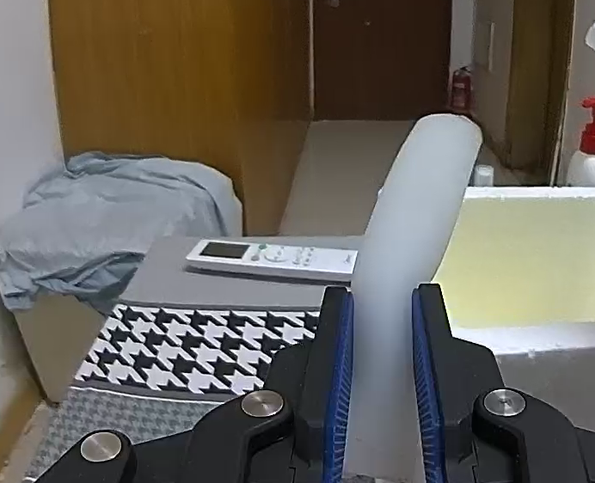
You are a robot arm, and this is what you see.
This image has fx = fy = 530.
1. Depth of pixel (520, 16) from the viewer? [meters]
2.525 meters.
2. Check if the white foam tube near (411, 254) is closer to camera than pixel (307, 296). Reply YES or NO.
YES.
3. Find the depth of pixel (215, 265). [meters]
0.573 meters.
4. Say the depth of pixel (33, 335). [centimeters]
123.9 centimeters.
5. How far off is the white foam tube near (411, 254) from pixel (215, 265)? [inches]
18.2 inches.
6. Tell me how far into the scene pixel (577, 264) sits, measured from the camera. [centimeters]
33.1 centimeters.
